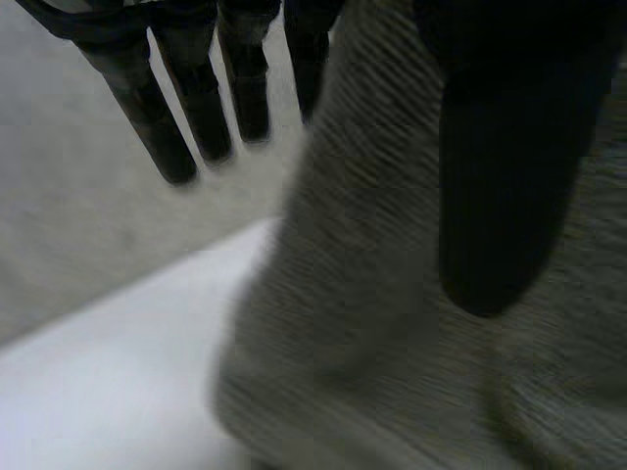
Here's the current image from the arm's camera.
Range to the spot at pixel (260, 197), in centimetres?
84.4 cm
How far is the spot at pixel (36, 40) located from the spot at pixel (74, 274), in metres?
0.332 m
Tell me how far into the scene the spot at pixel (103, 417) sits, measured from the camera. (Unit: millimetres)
292 mm
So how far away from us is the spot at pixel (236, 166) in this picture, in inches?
31.3 in
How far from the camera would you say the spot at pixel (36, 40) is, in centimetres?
53.2 cm
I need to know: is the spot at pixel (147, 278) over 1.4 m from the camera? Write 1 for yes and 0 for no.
0
